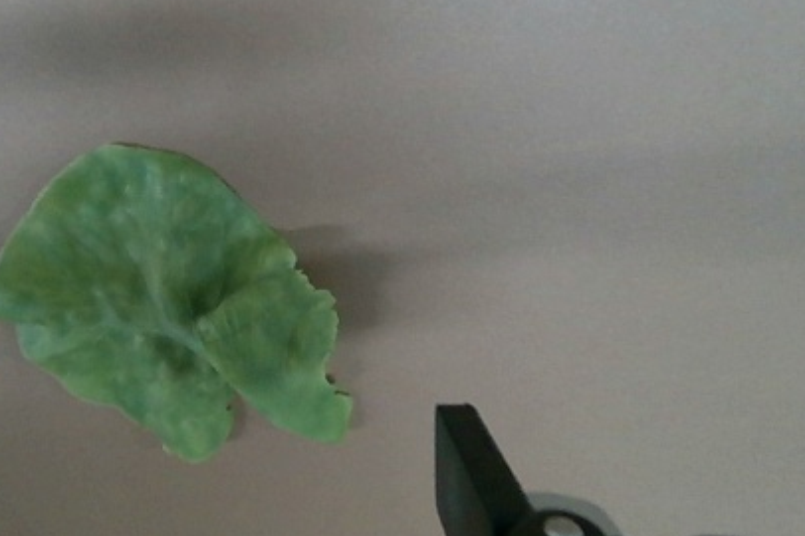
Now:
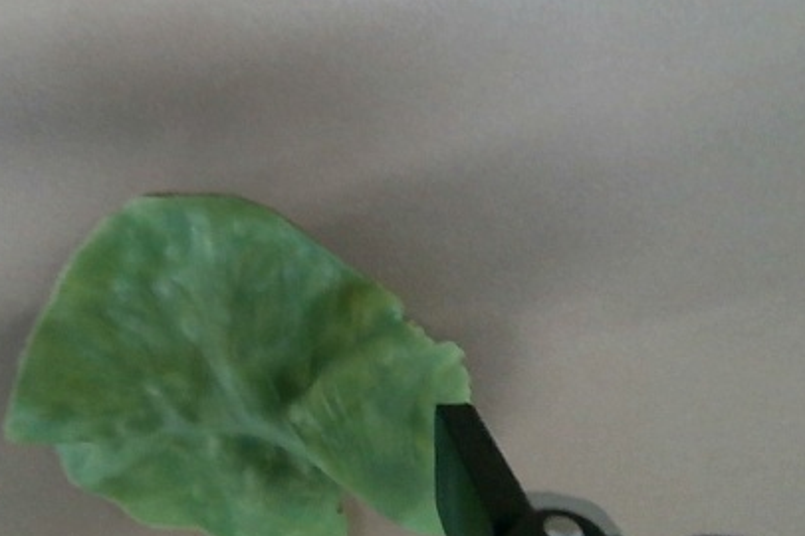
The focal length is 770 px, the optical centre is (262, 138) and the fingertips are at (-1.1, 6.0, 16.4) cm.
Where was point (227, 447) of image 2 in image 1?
[148, 344]
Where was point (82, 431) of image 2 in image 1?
[39, 316]
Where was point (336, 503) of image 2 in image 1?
[226, 401]
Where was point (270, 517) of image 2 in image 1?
[173, 403]
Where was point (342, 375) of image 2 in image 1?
[241, 302]
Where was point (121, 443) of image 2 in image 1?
[68, 330]
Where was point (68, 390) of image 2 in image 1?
[32, 283]
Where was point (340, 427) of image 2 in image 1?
[232, 338]
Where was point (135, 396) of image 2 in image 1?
[84, 295]
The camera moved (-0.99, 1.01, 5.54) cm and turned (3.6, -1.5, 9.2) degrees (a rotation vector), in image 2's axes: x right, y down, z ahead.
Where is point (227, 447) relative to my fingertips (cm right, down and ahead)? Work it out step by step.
Match in image 1: (148, 344)
Lens distortion: small
Without the rotation = (148, 344) rotated by (-3.6, 1.5, -9.2) degrees = (205, 410)
Shift in y = 410 − 447 = -37 px
Pixels from centre = 410 − 138 = 272 px
Depth = (focal length × move down − pixels from centre × move ahead) / shift = (770 × 1.01 − 272 × 5.54) / (-37) = (777.7 − 1506.88) / (-37) = -729.18 / (-37) = 19.7 cm
Right of the camera = (x − centre x) × depth / focal length = (227 − 262) × 19.7 / 770 = -0.9 cm
Down from the camera = (y − centre y) × depth / focal length = (447 − 138) × 19.7 / 770 = 7.9 cm
From the fingertips = (right, down, depth) − fingertips = (-0.9, 7.9, 19.7) − (-1.1, 6.0, 16.4) = (0.2, 1.9, 3.3) cm
Would closing now pinch that exact spot? no
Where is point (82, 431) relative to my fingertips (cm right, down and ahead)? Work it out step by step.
Match in image 1: (39, 316)
Lens distortion: small
Without the rotation = (39, 316) rotated by (-3.6, 1.5, -9.2) degrees = (92, 399)
Shift in y = 399 − 431 = -32 px
Pixels from centre = 399 − 138 = 261 px
Depth = (focal length × move down − pixels from centre × move ahead) / shift = (770 × 1.01 − 261 × 5.54) / (-32) = (777.7 − 1445.94) / (-32) = -668.24 / (-32) = 20.9 cm
Right of the camera = (x − centre x) × depth / focal length = (82 − 262) × 20.9 / 770 = -4.9 cm
Down from the camera = (y − centre y) × depth / focal length = (431 − 138) × 20.9 / 770 = 8.0 cm
From the fingertips = (right, down, depth) − fingertips = (-4.9, 8.0, 20.9) − (-1.1, 6.0, 16.4) = (-3.8, 2.0, 4.5) cm
Would closing now pinch that exact spot? no
